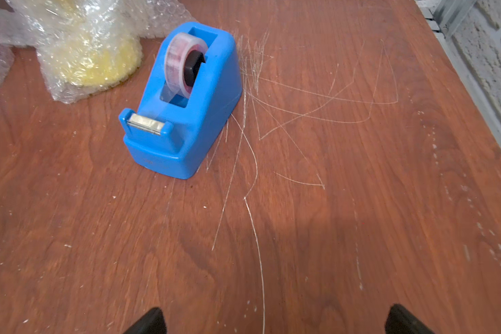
### Which side of the bubble wrap located at (86, 27) do I nudge, left or right, so it ends up closer to the middle of the image?
Left

### If the centre marker had to be moved to sit on the bubble wrap located at (86, 27), should the marker go left or right?
Left

